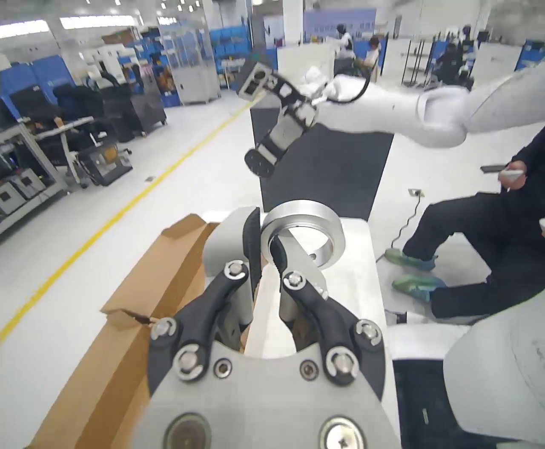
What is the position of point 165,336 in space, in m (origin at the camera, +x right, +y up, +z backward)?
(-0.035, -0.038, -0.070)

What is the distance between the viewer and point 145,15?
186.43 inches

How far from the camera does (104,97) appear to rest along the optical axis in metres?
3.256

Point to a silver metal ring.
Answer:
[303,232]

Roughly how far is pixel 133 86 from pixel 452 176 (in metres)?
5.137

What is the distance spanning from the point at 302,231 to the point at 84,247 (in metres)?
2.071

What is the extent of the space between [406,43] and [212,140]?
17.694 ft

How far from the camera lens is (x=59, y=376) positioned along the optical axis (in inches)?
39.81

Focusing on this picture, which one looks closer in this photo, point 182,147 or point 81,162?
point 81,162

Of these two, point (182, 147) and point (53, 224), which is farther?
point (182, 147)

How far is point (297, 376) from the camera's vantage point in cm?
5.8

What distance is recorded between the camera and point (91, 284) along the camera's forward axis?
4.785 feet

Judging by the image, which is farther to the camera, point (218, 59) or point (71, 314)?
point (218, 59)

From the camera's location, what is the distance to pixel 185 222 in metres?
0.683

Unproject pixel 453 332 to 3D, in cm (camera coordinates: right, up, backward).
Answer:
(69.4, -39.0, -70.1)

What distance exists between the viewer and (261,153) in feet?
1.167

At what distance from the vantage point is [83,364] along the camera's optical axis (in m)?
0.489

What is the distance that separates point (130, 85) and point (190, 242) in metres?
4.519
